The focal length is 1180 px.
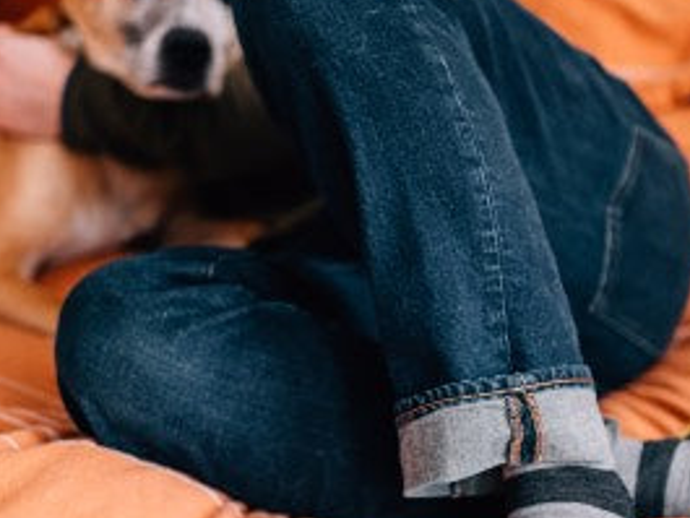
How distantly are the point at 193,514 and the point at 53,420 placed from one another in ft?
0.87

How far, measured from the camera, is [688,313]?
1216 millimetres

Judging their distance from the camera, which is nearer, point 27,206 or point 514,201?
point 514,201

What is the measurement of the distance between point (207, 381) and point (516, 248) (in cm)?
26

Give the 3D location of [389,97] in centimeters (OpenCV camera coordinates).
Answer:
(3, -11, 83)

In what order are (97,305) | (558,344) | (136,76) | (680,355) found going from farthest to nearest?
1. (136,76)
2. (680,355)
3. (97,305)
4. (558,344)

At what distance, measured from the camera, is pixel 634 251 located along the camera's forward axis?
39.9 inches

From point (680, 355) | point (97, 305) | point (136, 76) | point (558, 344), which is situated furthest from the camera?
point (136, 76)

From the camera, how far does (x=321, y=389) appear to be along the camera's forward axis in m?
0.92

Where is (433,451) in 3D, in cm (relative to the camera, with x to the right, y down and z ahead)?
(6, 13, 77)

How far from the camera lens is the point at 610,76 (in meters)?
1.08

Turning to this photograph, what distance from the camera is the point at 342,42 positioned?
0.86 metres

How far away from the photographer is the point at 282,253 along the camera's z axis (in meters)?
1.08

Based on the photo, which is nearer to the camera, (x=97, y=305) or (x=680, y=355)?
(x=97, y=305)

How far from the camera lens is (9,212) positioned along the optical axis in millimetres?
1531

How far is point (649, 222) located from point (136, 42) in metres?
0.78

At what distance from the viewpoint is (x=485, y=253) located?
2.61 feet

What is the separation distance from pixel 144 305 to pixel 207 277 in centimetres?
8

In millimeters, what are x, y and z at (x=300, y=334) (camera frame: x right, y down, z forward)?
(-35, 61, 945)

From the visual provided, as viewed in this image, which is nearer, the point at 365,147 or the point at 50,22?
the point at 365,147

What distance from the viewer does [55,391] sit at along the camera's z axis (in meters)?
1.16

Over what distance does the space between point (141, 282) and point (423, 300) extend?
274mm

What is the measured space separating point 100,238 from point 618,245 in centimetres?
86
